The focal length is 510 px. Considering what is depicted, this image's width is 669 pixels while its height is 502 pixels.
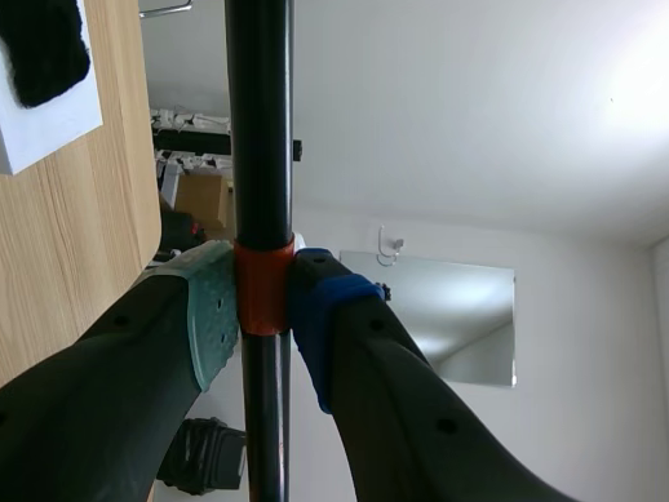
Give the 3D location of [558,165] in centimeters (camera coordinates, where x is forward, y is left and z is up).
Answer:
(207.8, -90.6, 34.5)

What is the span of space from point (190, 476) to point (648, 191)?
7.520ft

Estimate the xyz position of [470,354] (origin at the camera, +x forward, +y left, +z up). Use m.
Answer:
(2.616, -0.695, -0.529)

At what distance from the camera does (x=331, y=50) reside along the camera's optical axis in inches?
63.55

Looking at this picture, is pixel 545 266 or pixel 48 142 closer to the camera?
pixel 48 142

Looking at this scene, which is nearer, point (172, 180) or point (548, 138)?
point (548, 138)

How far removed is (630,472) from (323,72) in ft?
7.416

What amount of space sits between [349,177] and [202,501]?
1.673m

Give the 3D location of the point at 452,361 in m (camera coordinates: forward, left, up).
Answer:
(2.613, -0.602, -0.569)

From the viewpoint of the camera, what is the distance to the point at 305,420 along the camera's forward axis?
248.1cm

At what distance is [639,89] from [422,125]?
704 mm

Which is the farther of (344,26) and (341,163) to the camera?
(341,163)

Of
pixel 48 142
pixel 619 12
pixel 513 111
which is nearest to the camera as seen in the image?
pixel 48 142

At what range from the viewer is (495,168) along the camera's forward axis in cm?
216.3

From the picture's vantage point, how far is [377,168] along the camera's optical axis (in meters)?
2.288

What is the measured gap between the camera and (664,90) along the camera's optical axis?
1595 mm

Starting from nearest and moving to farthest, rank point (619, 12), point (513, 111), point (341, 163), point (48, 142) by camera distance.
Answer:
1. point (48, 142)
2. point (619, 12)
3. point (513, 111)
4. point (341, 163)

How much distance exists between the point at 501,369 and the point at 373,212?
1.037 m

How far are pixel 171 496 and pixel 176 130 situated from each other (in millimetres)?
1685

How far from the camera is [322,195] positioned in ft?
8.618

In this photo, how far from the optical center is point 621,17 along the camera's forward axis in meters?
1.358

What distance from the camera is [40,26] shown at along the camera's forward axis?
282mm

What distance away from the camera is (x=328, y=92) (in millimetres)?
1814
